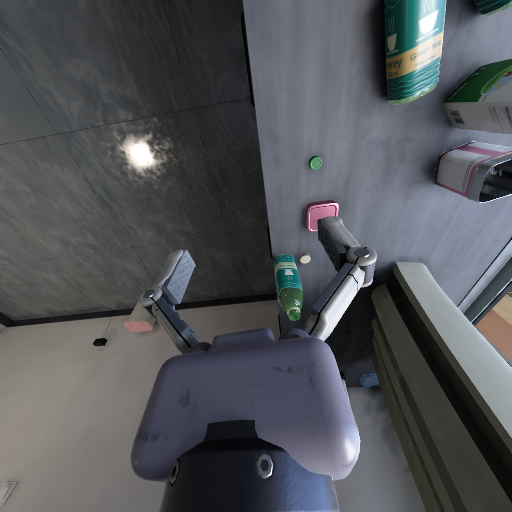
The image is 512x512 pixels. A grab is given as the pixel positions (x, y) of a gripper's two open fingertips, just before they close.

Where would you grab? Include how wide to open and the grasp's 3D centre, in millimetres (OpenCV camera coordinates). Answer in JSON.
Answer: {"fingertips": [[307, 172], [324, 152]], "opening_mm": 50, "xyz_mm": [129, -203, 419]}

